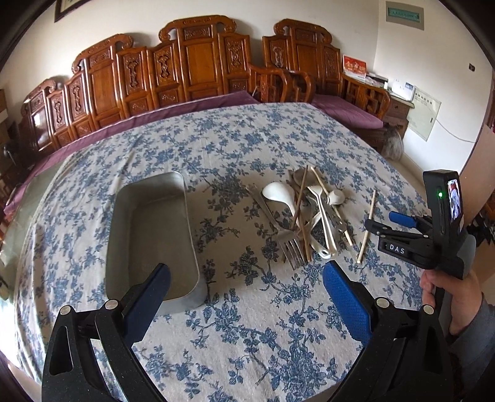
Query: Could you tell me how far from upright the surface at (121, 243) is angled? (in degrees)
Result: 3 deg
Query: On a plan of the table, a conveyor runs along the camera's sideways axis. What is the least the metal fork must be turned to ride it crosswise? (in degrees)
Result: 23 deg
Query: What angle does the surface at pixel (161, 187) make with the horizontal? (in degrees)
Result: 85 deg
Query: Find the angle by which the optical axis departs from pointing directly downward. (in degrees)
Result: 43 deg
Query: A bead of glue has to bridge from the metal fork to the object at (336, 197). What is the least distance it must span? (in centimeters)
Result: 8.8 centimetres
